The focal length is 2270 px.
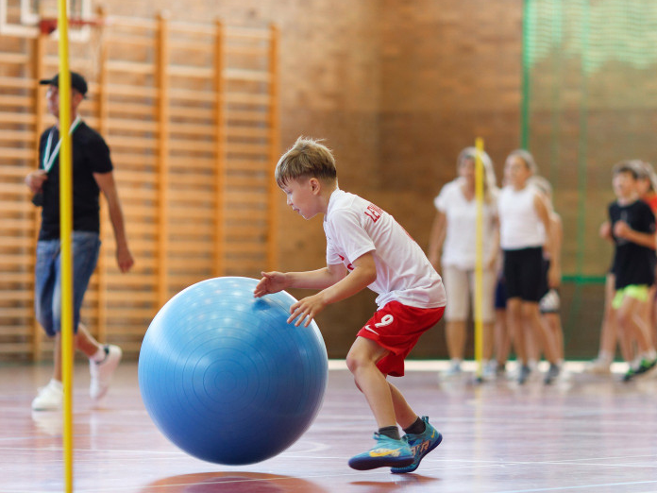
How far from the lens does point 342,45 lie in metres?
27.4

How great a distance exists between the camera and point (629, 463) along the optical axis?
9.10 m

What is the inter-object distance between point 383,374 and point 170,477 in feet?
3.05

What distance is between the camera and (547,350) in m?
17.9

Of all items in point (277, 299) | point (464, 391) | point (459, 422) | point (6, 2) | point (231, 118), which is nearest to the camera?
point (277, 299)

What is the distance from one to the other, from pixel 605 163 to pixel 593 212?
537mm

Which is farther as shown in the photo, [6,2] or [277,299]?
[6,2]

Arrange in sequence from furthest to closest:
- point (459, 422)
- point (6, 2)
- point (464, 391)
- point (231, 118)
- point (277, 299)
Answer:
point (231, 118) > point (6, 2) > point (464, 391) > point (459, 422) > point (277, 299)

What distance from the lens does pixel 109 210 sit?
13.0 meters

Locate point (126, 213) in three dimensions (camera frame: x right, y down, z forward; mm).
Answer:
(-2194, -353, 24629)

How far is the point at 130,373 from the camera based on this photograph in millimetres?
20140

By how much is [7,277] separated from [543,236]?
7576mm

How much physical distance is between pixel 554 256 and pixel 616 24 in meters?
5.43

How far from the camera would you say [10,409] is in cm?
1345

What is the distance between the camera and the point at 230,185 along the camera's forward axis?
2592 centimetres

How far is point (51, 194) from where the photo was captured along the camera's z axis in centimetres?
1305

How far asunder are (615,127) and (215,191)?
4.79m

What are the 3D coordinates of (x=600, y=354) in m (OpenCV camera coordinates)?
(2.47, 0.98, 20.56)

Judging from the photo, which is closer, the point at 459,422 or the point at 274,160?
the point at 459,422

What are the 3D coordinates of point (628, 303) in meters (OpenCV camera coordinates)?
(2.38, 0.45, 18.03)

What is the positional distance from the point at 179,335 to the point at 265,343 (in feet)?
1.23

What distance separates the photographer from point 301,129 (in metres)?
26.8

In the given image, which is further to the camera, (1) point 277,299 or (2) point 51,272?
(2) point 51,272
